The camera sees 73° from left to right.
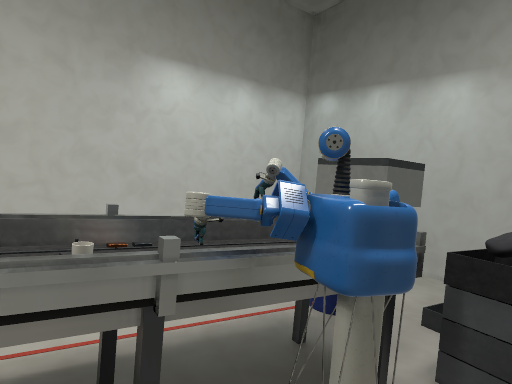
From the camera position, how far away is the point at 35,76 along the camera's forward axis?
5113mm

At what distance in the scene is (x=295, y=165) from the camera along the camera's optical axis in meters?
7.937

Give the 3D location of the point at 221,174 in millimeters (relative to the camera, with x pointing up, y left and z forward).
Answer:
(352, 693, 6922)

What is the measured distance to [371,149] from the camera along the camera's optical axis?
635.6cm

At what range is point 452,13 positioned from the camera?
522.9 centimetres

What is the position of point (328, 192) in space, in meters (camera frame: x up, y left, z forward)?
(-0.004, -0.544, 2.586)

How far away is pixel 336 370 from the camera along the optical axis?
1.175 metres

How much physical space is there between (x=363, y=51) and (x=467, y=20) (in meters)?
1.898

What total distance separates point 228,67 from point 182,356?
18.627ft

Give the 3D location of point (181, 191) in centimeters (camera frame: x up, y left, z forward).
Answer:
(0.9, 140.4, 649.5)

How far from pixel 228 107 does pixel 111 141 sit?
2.336 meters

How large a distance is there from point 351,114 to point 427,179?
2.077m

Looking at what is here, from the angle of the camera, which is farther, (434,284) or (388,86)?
(388,86)

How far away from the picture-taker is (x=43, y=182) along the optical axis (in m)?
5.279

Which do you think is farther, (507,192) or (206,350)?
(507,192)

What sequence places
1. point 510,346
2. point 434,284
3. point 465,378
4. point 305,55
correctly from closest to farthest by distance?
point 510,346
point 465,378
point 434,284
point 305,55

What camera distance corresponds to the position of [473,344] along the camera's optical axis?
2.208 m

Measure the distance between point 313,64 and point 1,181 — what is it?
6349 millimetres

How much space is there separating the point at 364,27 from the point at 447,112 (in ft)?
8.370

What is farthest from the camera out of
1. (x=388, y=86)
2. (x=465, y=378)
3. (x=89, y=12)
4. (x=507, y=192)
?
(x=388, y=86)

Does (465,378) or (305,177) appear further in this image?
(305,177)

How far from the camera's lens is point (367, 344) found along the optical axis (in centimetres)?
115.6

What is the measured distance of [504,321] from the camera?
6.797ft
